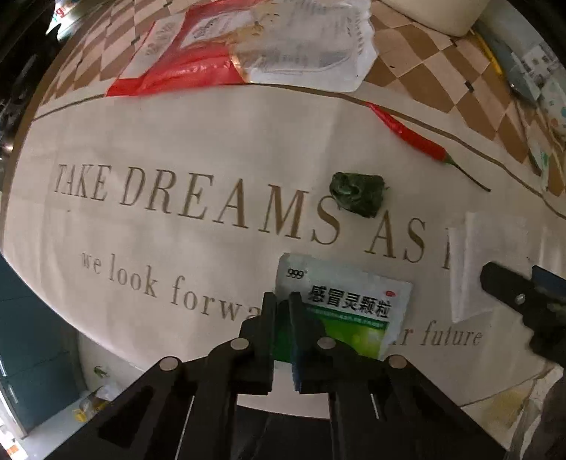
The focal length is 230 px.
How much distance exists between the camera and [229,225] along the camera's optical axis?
12.2 cm

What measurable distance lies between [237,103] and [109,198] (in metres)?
0.107

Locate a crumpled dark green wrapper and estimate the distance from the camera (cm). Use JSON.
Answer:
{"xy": [356, 198], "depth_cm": 11.9}

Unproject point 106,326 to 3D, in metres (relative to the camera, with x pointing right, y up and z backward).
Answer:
(-0.127, -0.069, -0.115)

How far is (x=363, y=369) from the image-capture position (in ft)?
0.202

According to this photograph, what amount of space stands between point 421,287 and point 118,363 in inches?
8.59

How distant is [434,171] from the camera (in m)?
0.127

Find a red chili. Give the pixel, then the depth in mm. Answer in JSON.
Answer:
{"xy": [409, 133], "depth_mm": 124}

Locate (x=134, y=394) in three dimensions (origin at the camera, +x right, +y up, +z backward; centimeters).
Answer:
(-4.5, -5.0, -4.4)

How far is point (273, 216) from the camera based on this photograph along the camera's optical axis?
0.402ft

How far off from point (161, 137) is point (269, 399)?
185mm

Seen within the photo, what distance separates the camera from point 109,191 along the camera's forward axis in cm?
12.1

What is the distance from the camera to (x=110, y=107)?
0.411 ft

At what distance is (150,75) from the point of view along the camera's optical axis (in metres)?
0.122

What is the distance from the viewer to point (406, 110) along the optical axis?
129 mm

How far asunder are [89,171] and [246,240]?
137mm
